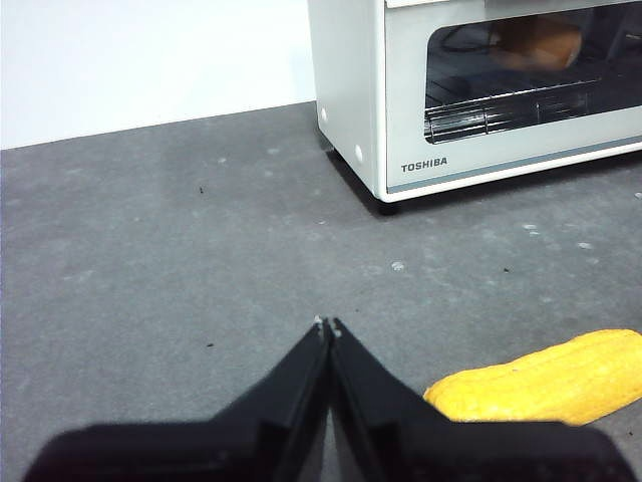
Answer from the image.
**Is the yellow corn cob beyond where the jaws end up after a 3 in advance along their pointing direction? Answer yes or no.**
No

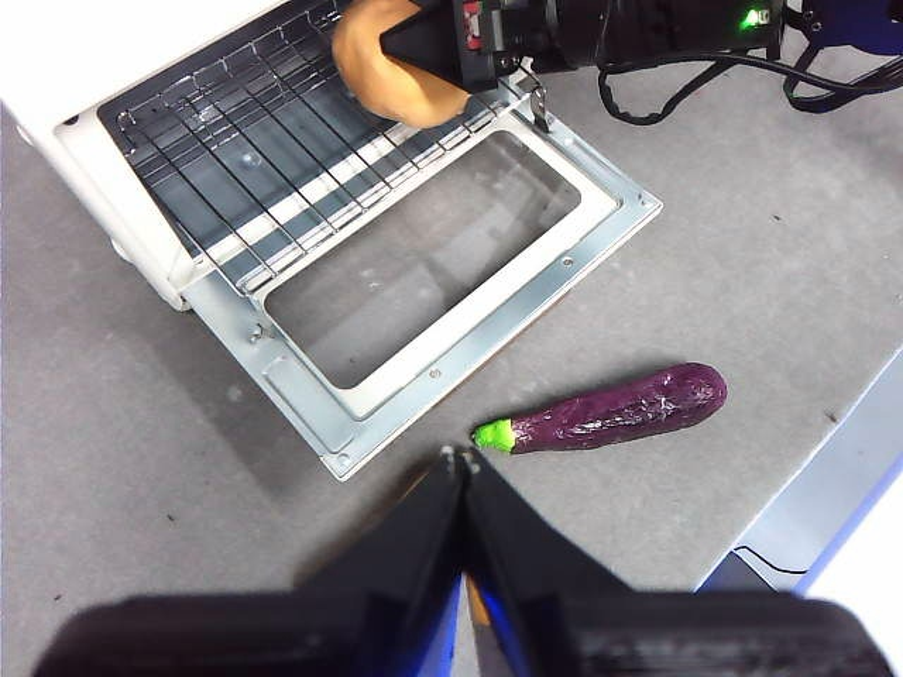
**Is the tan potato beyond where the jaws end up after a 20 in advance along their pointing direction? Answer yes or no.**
No

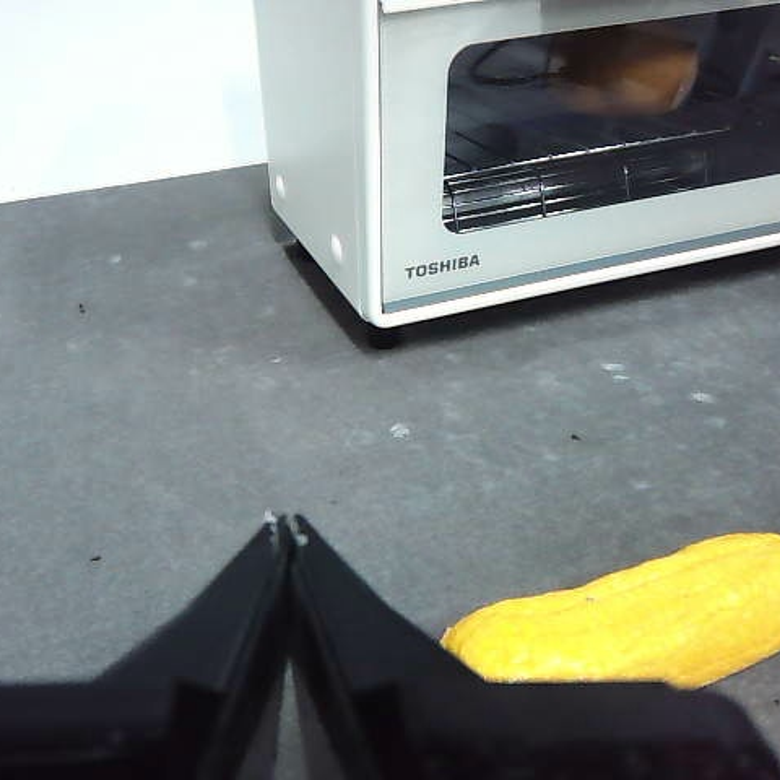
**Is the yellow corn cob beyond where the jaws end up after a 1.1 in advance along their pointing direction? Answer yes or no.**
Yes

